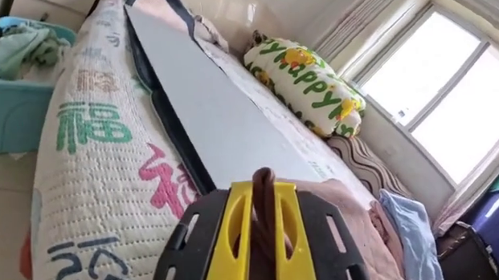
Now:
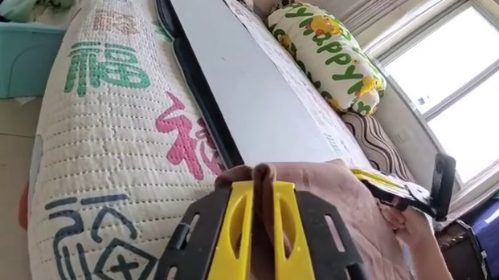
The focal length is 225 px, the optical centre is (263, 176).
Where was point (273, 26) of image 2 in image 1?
[250, 64]
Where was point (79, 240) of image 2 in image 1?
[79, 278]
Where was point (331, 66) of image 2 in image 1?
[309, 95]
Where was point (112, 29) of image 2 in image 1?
[95, 88]
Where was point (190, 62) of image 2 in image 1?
[167, 113]
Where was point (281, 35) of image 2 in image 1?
[258, 72]
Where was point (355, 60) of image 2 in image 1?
[331, 86]
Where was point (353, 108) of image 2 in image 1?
[336, 132]
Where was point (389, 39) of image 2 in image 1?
[362, 60]
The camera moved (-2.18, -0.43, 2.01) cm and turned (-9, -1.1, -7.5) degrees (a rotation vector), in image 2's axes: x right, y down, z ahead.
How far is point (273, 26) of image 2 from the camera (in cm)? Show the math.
Same point in image 1: (250, 64)
Lens distortion: too large to triangulate
Depth ≈ 155.9 cm
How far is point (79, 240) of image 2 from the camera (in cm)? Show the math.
Same point in image 1: (79, 278)
Lens distortion: too large to triangulate
Depth ≈ 10.9 cm
